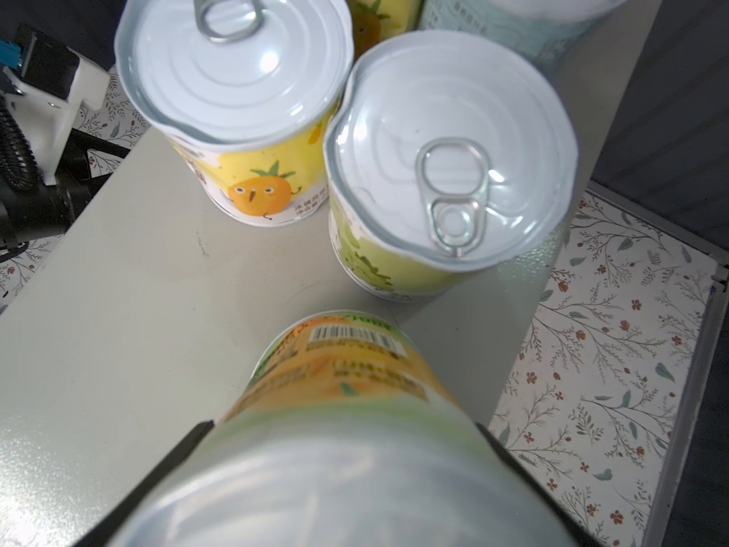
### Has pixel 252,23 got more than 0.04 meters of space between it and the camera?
Yes

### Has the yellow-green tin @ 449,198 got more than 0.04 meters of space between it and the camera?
Yes

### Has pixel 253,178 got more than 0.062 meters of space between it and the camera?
Yes

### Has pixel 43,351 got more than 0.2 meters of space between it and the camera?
No

